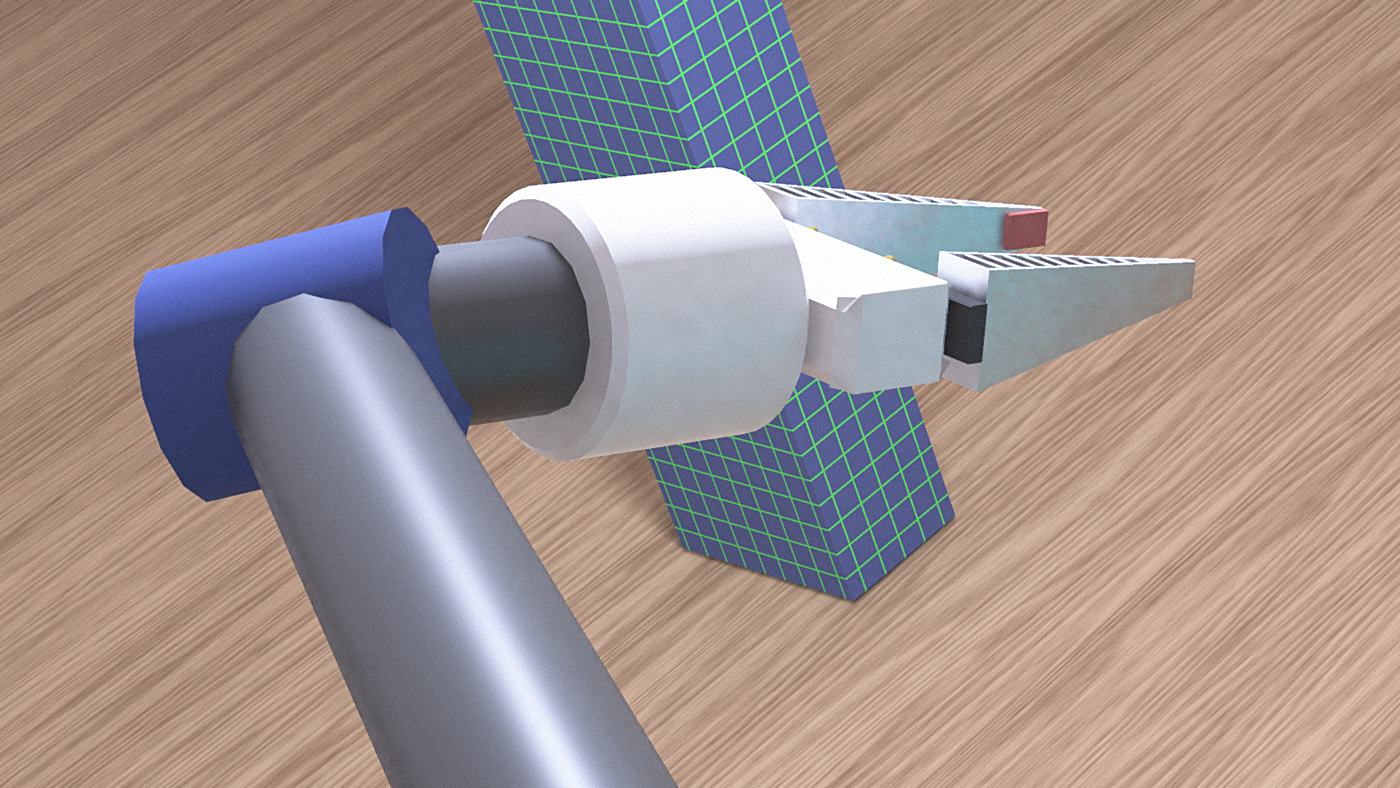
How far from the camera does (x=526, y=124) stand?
8.119 feet

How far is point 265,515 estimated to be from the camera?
2904 mm

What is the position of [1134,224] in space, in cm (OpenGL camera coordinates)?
(34.2, 13.4, -285.9)

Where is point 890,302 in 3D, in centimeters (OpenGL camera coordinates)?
(5.0, 2.4, -95.2)

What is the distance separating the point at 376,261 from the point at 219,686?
1.861 meters

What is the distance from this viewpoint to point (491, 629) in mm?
680

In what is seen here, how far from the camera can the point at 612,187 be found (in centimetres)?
94.5

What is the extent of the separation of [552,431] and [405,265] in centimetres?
7.8

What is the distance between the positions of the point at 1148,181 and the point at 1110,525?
0.494 meters

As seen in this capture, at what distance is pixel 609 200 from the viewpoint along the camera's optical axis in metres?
0.936

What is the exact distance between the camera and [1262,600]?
2.367 m

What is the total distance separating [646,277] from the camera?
3.031ft

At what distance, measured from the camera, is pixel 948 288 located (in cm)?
96.5

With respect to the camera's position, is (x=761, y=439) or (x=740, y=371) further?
(x=761, y=439)

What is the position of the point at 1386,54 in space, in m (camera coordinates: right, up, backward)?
(0.562, 0.278, -2.970)

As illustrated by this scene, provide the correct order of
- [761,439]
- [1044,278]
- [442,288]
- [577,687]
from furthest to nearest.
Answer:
[761,439] → [1044,278] → [442,288] → [577,687]

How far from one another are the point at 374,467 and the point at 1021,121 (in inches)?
92.48

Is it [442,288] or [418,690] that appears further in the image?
[442,288]

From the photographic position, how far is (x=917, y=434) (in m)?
2.528

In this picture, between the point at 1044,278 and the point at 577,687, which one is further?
the point at 1044,278

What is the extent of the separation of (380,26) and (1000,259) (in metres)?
2.801

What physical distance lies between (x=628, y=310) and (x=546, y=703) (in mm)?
281

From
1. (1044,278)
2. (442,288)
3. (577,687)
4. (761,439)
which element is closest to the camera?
(577,687)
